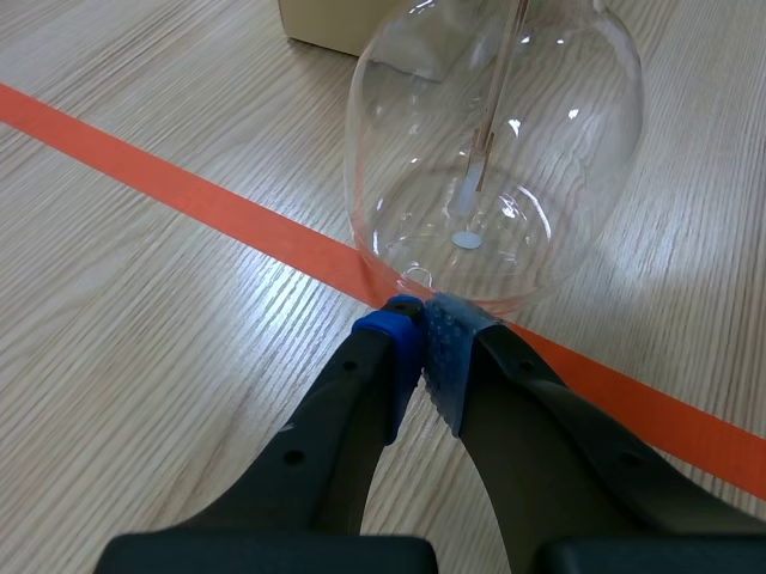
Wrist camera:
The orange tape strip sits 15.6 cm from the camera.
